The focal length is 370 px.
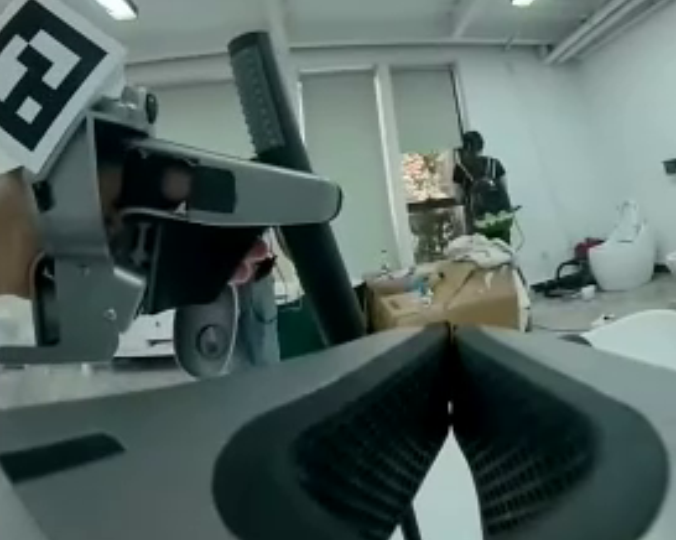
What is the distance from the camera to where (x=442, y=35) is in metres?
4.289

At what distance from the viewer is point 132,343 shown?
165.44 inches

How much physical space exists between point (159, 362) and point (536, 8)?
6268mm

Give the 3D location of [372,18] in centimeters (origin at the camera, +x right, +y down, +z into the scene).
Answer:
(31.2, -318.8, 412.8)

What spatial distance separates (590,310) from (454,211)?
223.5 centimetres

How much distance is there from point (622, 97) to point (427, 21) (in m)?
3.026

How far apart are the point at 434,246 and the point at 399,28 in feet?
10.160

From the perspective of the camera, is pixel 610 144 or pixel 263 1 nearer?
pixel 263 1

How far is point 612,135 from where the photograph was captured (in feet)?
13.725

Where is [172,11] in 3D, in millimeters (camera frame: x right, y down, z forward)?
(-2173, -2811, 3754)

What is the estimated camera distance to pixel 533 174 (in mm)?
4749

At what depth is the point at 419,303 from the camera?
130.16 inches

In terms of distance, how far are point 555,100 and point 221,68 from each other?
16.266ft

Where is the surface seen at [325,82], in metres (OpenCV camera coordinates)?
(-0.269, -2.539, 4.866)

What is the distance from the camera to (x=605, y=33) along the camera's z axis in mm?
3499

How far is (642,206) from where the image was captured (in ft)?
13.222

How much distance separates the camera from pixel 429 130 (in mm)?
4911

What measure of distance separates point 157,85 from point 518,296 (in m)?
5.196

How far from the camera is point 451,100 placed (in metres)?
4.823
